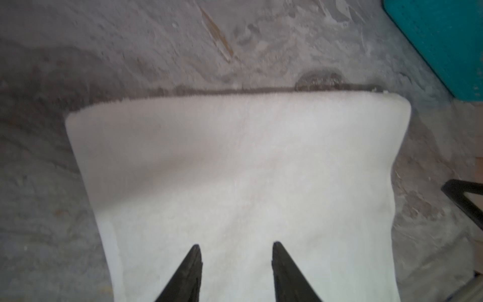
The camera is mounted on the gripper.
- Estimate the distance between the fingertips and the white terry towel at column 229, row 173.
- Estimated at 3.3 in.
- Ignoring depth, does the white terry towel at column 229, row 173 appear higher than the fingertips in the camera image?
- Yes.
